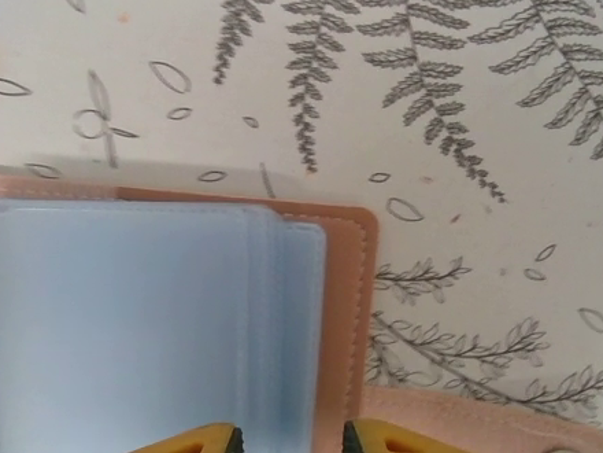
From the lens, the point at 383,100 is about 121 mm away.
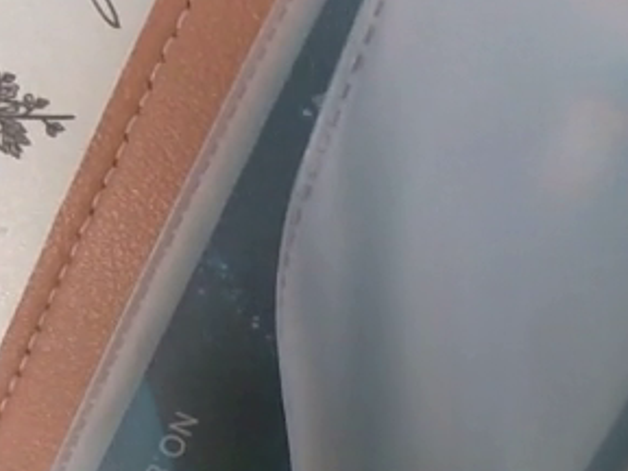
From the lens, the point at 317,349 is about 95 mm away.
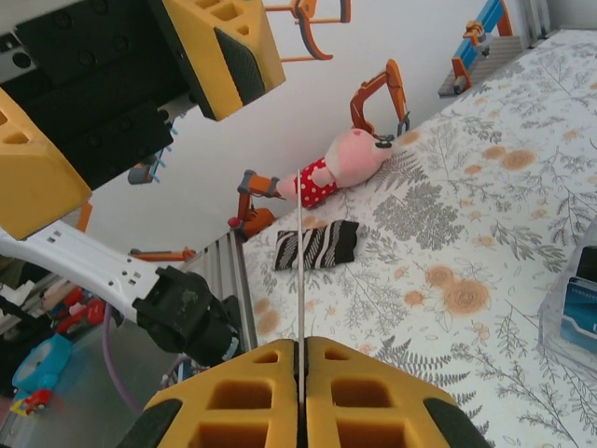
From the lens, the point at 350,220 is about 593 mm away.
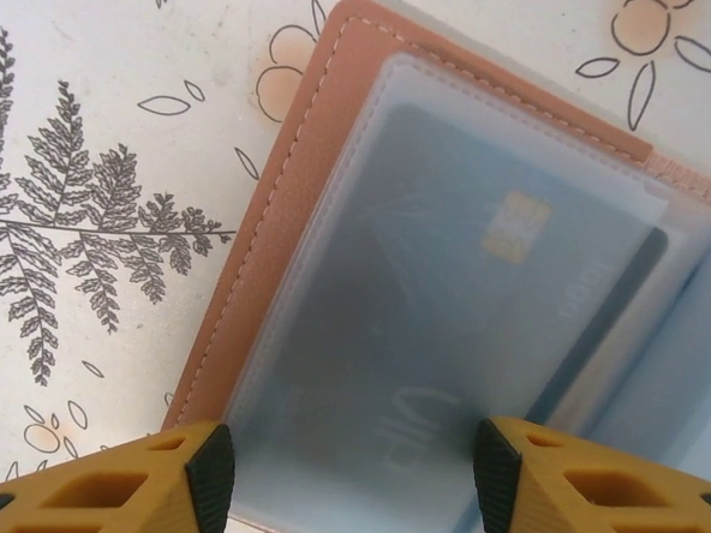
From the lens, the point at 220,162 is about 88 mm away.
